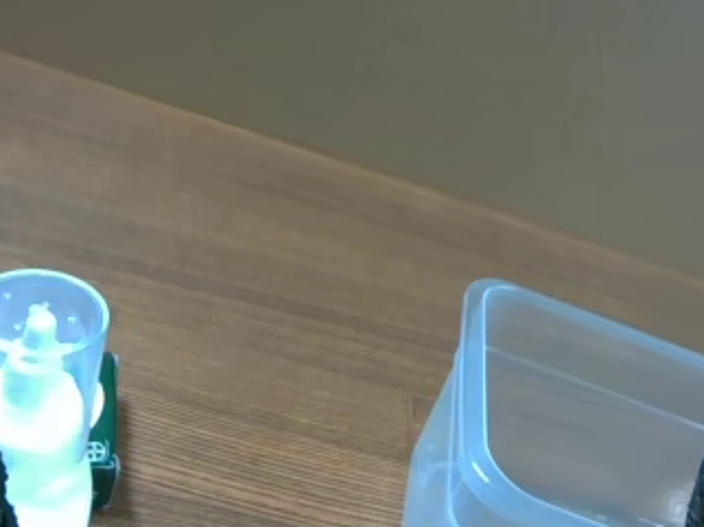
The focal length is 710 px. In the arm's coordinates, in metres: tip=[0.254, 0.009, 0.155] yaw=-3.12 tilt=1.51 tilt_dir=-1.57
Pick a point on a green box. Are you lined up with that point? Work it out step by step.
Green box: pixel (106, 466)
Going straight down, the gripper lands: below the picture
Gap right in the picture ≈ -0.044 m
Gap up in the picture ≈ 0.118 m
Picture right, in the arm's axes = (cos(yaw), sin(yaw)) = (cos(-3.12), sin(-3.12)) = (-1.000, -0.022)
Picture up, in the arm's axes = (-sin(yaw), cos(yaw)) = (0.022, -1.000)
Move = gap right × picture right + gap up × picture up = -0.044 × (-1.000, -0.022) + 0.118 × (0.022, -1.000) = (0.047, -0.117) m
New position = tip + move = (0.254, 0.009) + (0.047, -0.117) = (0.301, -0.108) m
Length of the move = √(0.047² + (-0.117)²) = 0.126 m
Lined up (within 0.02 m)? 0.126 ≥ 0.02, so no
